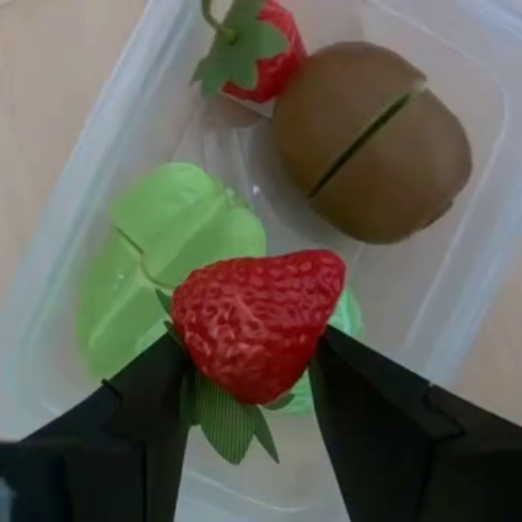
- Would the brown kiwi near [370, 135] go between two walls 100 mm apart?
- yes
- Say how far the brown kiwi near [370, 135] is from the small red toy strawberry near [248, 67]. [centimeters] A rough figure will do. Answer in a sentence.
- The segment joining the brown kiwi near [370, 135] and the small red toy strawberry near [248, 67] has a length of 4 cm.
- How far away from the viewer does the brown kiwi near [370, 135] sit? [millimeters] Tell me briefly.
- The brown kiwi near [370, 135] sits 136 mm from the camera.
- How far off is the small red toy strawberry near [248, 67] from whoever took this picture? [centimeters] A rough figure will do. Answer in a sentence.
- The camera is separated from the small red toy strawberry near [248, 67] by 15 cm.
